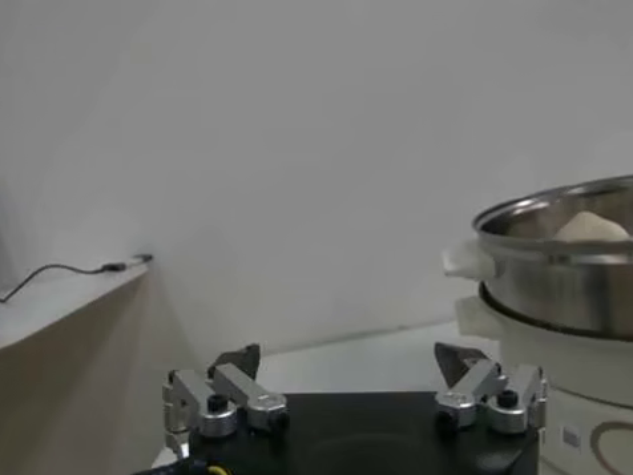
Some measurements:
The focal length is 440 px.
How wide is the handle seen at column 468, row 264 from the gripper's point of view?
4.2 centimetres
